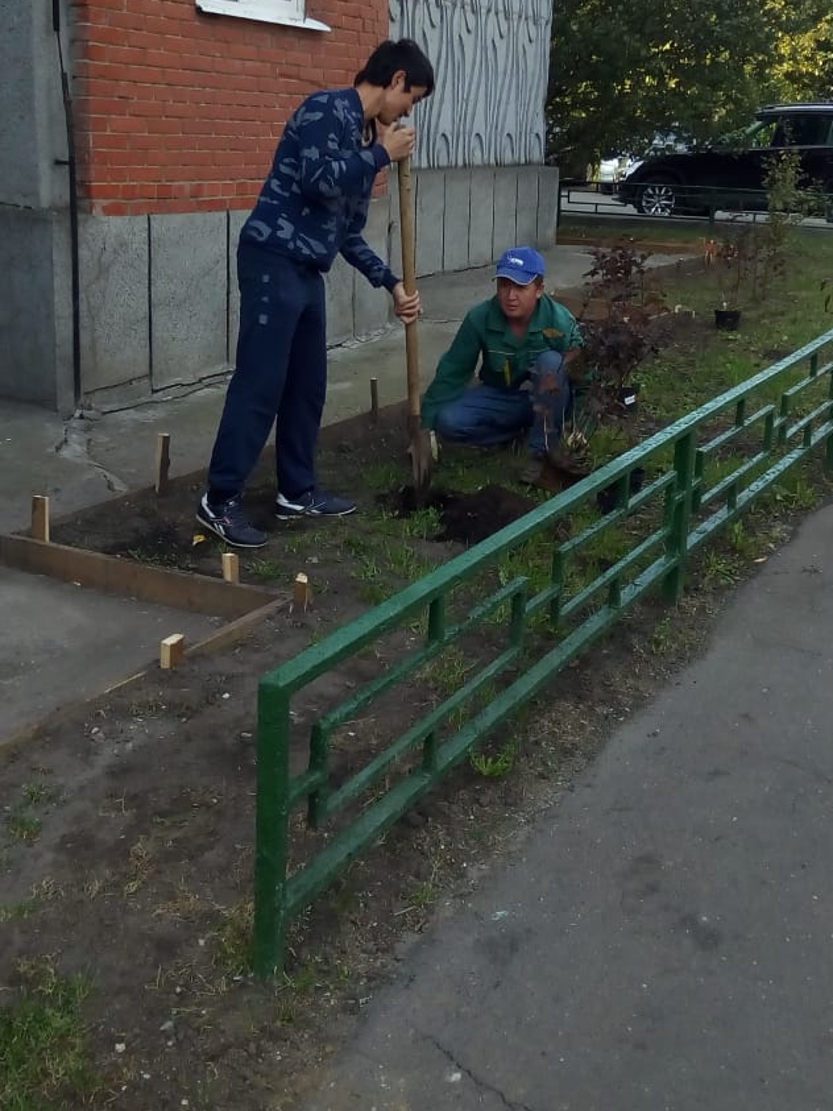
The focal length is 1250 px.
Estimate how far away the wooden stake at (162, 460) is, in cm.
473.8
